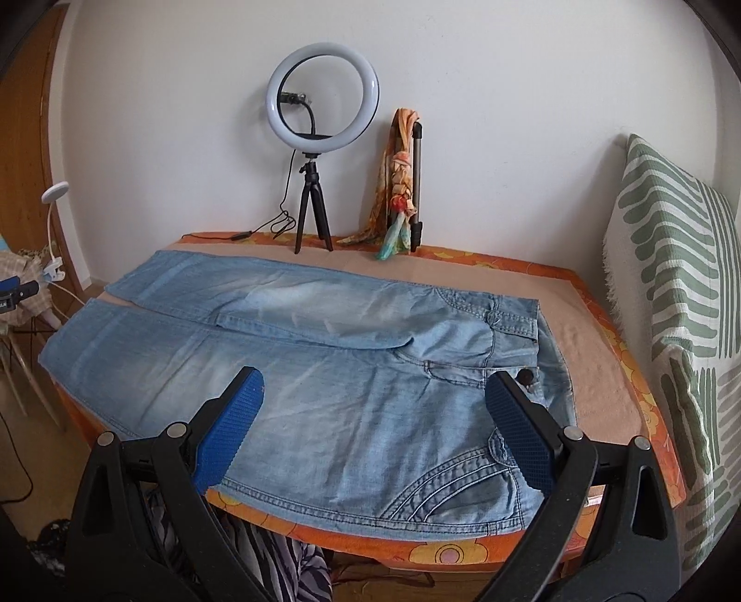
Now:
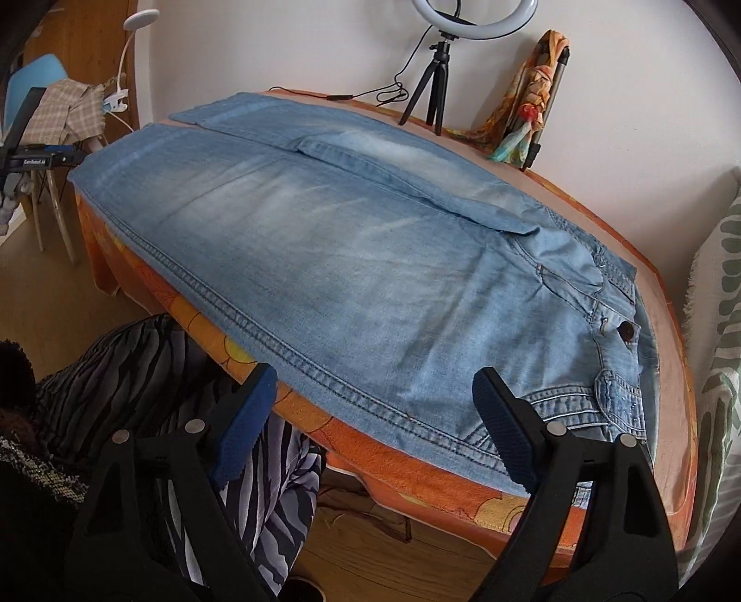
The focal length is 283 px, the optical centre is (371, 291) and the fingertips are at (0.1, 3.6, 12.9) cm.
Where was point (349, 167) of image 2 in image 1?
[259, 332]
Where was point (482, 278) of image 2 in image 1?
[376, 397]
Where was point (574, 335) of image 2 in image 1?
[467, 408]
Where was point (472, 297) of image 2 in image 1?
[369, 418]
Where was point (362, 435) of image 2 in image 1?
[315, 529]
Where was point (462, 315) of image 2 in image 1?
[363, 434]
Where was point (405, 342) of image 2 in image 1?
[326, 467]
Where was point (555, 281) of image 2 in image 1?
[442, 370]
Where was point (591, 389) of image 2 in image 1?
[486, 448]
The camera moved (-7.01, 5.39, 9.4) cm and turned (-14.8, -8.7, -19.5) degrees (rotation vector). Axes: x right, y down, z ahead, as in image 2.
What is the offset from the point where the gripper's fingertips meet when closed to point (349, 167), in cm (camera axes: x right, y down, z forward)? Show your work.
Same point in image 1: (259, 332)
Lens distortion: too large to triangulate
Depth by eye ≈ 30.0 cm
Right of the camera ≈ -2.6 cm
Down from the camera ≈ -14.2 cm
From the fingertips = (right, down, depth) - fingertips = (-2.6, -14.2, 30.0) - (0.1, 3.6, 12.9) = (-2.7, -17.8, 17.1) cm
Between the fingers? no
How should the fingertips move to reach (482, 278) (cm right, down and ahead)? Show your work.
Same point in image 1: (376, 397)
Lens distortion: too large to triangulate
Depth by eye ≈ 23.2 cm
Right of the camera ≈ 9.6 cm
Down from the camera ≈ -1.2 cm
From the fingertips = (right, down, depth) - fingertips = (9.6, -1.2, 23.2) - (0.1, 3.6, 12.9) = (9.5, -4.8, 10.3) cm
Between the fingers? no
